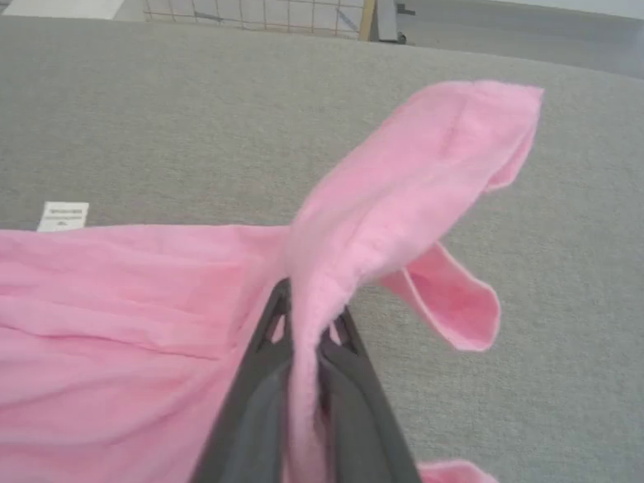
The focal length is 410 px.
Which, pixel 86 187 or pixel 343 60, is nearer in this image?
pixel 86 187

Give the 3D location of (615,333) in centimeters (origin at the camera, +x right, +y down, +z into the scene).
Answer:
(16.4, 5.1, 23.7)

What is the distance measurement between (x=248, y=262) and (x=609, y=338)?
0.669 feet

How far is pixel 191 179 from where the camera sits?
258 mm

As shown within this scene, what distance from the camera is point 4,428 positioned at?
162mm

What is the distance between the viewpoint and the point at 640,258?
266 millimetres

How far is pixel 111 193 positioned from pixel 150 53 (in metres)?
0.15

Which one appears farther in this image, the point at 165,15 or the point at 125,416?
the point at 165,15

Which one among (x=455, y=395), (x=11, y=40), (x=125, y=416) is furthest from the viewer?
(x=11, y=40)

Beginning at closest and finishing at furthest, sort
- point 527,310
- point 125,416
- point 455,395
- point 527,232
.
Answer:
point 125,416 < point 455,395 < point 527,310 < point 527,232

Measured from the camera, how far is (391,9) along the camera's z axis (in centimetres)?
91.3

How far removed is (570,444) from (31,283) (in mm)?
278

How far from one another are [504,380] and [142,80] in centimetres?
32.0

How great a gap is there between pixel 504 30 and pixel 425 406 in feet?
3.52

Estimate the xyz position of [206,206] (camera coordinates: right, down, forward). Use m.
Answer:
(-0.071, -0.021, 0.248)

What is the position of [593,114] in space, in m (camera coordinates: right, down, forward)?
(0.215, -0.101, 0.339)

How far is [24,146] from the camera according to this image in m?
0.26

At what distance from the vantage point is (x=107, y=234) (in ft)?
0.70

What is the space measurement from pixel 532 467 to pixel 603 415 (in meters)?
0.05

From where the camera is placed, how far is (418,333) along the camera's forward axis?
221 mm

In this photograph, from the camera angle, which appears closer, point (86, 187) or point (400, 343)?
point (400, 343)

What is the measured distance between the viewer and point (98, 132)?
27.5 cm

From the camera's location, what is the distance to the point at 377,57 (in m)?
0.36
